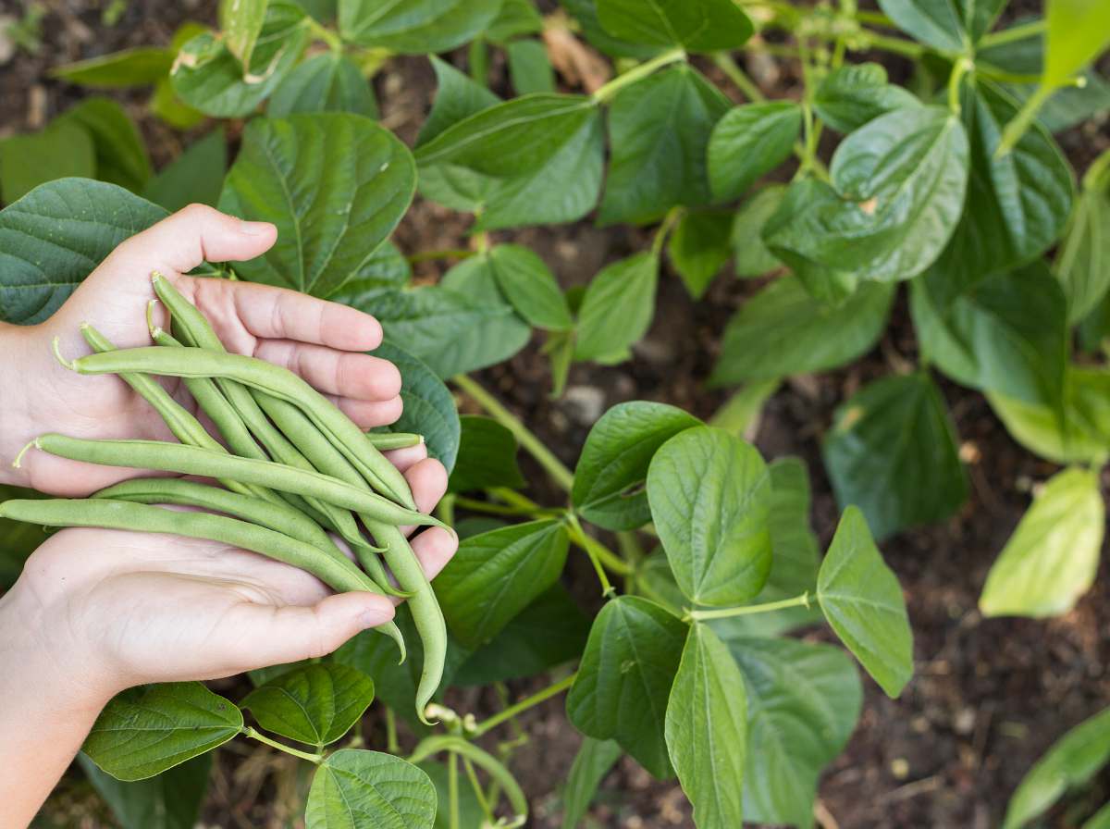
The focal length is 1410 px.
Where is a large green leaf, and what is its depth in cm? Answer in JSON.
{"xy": [882, 199], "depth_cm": 54.0}
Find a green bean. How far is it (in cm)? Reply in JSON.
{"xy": [228, 469], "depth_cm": 46.0}
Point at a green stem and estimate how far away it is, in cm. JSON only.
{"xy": [748, 610], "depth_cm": 48.9}
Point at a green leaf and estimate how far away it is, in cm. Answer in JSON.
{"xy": [1005, 194], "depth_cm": 56.2}
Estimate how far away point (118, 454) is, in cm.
45.7
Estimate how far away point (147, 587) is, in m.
0.45
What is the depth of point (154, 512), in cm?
46.0
